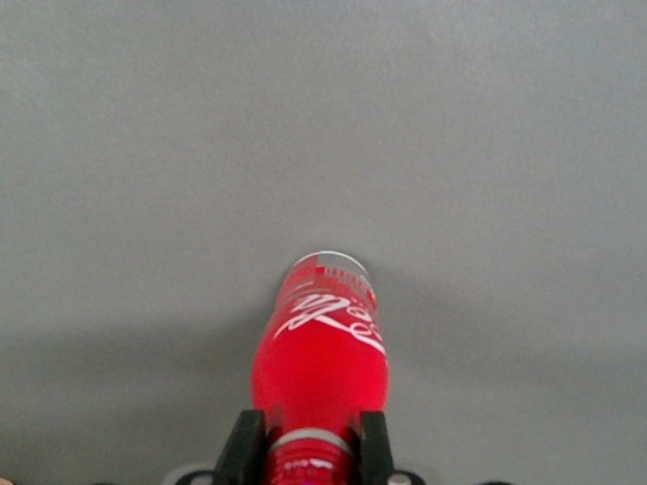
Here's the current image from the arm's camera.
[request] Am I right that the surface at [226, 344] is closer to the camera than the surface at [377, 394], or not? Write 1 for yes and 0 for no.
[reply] 0
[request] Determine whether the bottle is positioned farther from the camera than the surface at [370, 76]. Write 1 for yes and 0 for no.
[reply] 0
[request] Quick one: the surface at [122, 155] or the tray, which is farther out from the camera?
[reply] Tray not visible.
